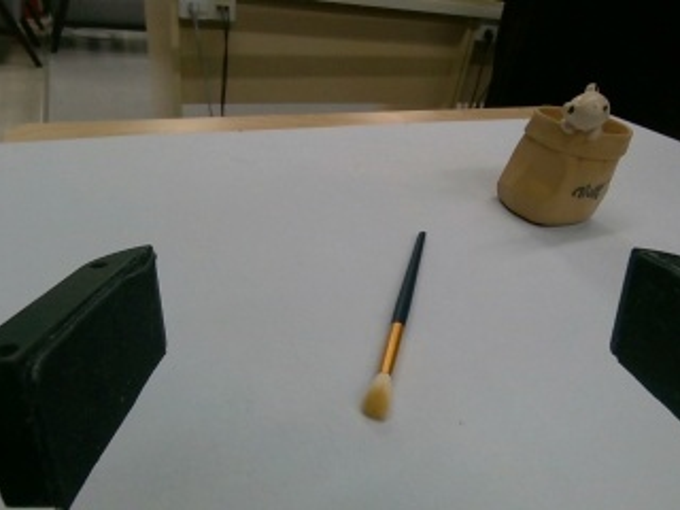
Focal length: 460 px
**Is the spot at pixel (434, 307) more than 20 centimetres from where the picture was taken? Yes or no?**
yes

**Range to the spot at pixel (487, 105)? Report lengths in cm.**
175.2 centimetres

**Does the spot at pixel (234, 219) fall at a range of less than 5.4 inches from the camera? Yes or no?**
no

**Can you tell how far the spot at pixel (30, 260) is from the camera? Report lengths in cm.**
24.4 centimetres

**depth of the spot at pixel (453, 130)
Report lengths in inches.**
21.4 inches

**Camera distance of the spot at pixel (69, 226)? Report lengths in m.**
0.275 metres

